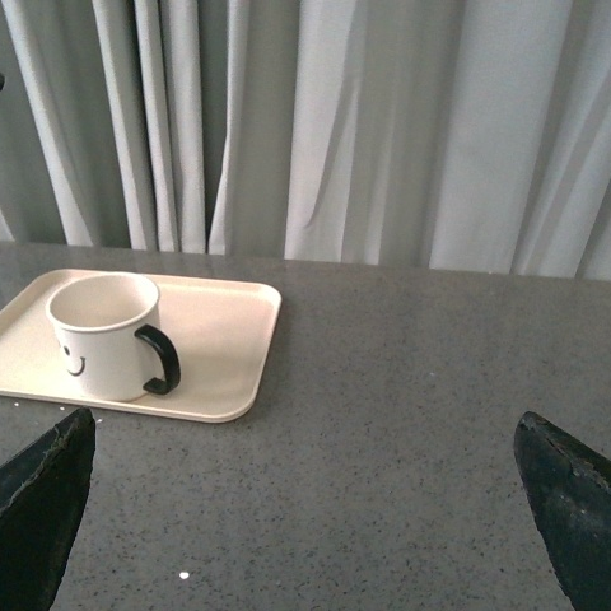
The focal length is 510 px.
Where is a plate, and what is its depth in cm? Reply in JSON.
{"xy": [227, 331], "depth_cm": 54.6}
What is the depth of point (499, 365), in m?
0.49
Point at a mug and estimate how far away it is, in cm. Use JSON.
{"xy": [105, 336], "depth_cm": 40.2}
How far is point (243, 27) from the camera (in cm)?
53.7
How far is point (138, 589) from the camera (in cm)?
31.1
